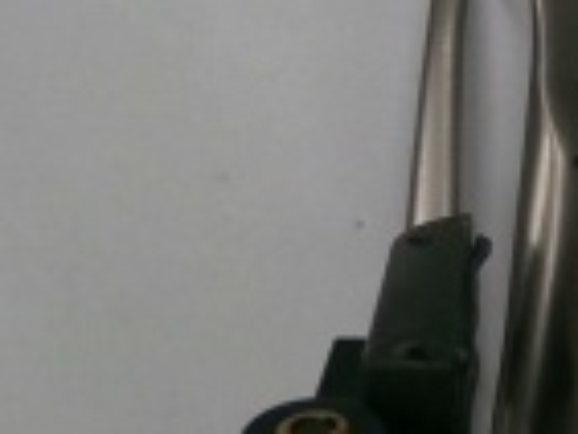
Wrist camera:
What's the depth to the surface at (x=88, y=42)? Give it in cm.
14.4
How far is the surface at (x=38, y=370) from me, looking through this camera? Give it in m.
0.139
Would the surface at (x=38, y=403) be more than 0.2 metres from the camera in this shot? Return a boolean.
false
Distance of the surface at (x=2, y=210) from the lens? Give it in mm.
145
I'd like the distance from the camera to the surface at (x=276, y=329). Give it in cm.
12.8
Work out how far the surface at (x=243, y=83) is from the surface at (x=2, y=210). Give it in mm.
42
